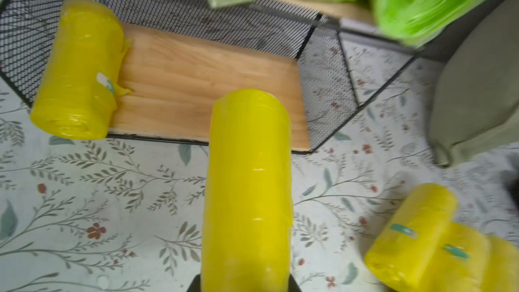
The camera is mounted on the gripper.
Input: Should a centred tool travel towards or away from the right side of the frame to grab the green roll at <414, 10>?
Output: towards
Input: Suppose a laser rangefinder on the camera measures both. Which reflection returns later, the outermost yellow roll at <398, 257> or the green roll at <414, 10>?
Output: the outermost yellow roll
